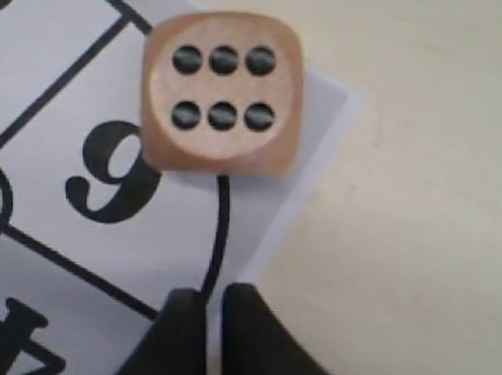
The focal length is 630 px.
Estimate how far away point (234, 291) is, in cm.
11.2
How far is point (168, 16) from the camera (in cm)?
14.4
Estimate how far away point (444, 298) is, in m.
0.14
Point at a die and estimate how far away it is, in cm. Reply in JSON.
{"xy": [221, 111], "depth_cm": 11.3}
